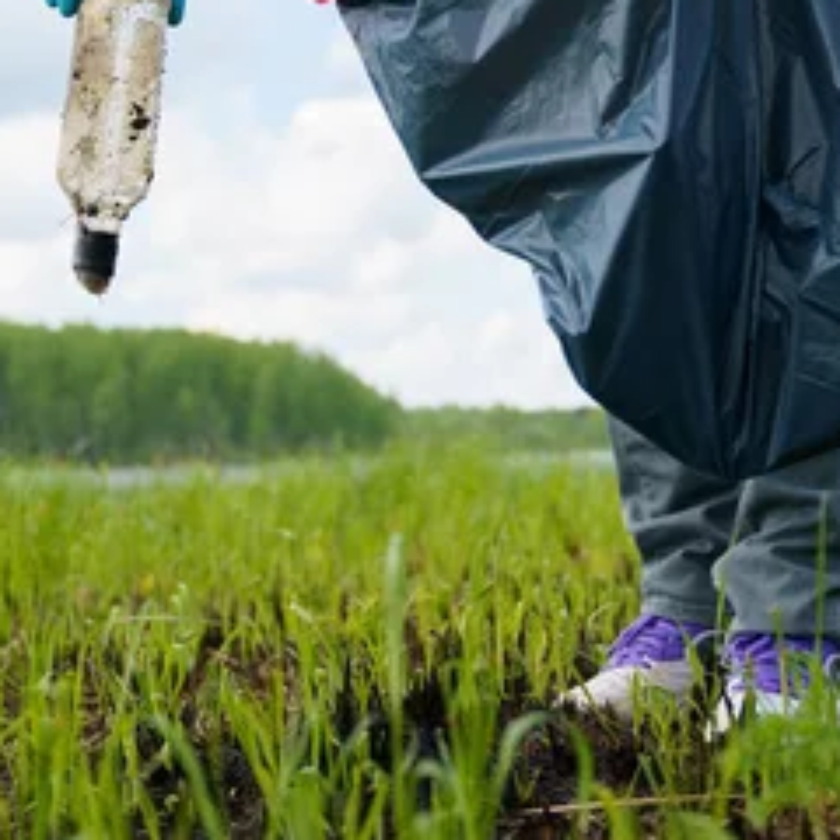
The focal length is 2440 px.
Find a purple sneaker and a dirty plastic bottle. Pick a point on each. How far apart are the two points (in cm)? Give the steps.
Purple sneaker: at (642, 666), depth ≈ 181.9 cm
Dirty plastic bottle: at (113, 117), depth ≈ 184.5 cm
Gap in the image plane ≈ 57.2 cm
Depth gap = 184.5 − 181.9 = 2.6 cm
Straight-line distance = √(gap in the image plane² + depth gap²) = √(57.2² + 2.6²) = 57.3 cm
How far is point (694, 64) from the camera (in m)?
1.578
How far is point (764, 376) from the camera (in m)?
1.601
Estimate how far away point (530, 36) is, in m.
1.634
